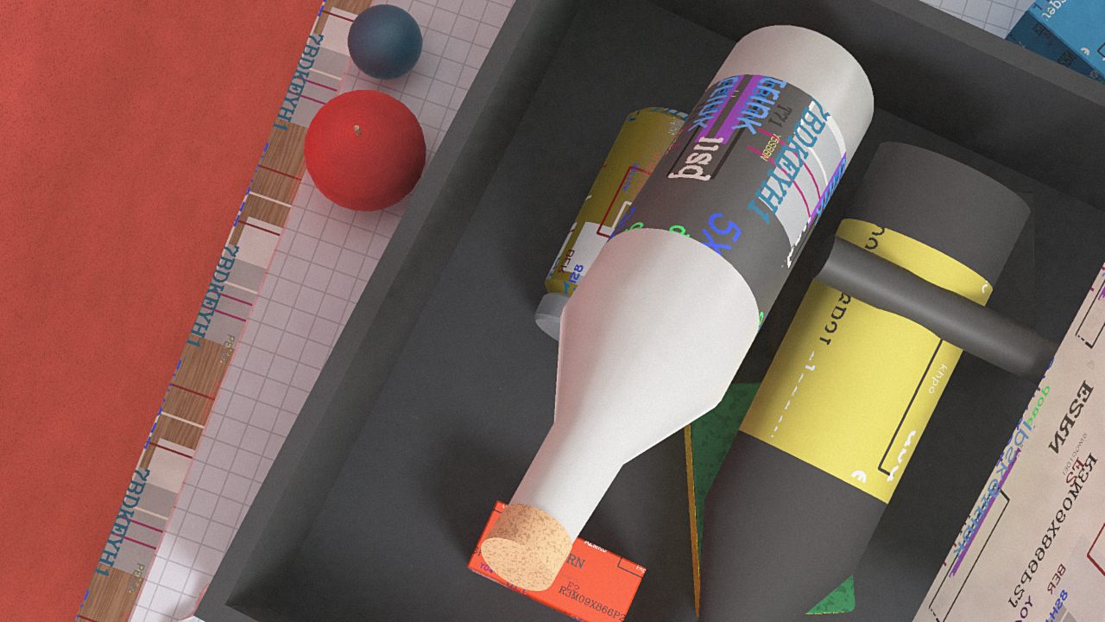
Prompt: Guess how far point (394, 279) is from the lens. Give it in cm. Answer in JSON.
Response: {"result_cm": 72.6}

Prompt: So how far away from us is the ball @ (385, 41) in this picture (cm)? Answer in JSON.
Response: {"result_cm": 83.4}

Prompt: Who's closer to the camera, the bottle @ (686, 280) or point (676, 616)? Answer in JSON.
Response: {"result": "bottle @ (686, 280)"}

Prompt: point (78, 392) further from lens than point (688, 523)
Answer in JSON.
Response: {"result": true}

Prompt: What distance separates point (569, 482) from the camera (cm)? Answer in JSON.
Response: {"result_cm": 60.7}

Prompt: What's the depth to point (634, 430) (cm)? Answer in JSON.
Response: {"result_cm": 62.9}

Prompt: Work out how far point (1005, 16) is from the camera's viewpoint. Give it in cm. Answer in JSON.
Response: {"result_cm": 88.0}

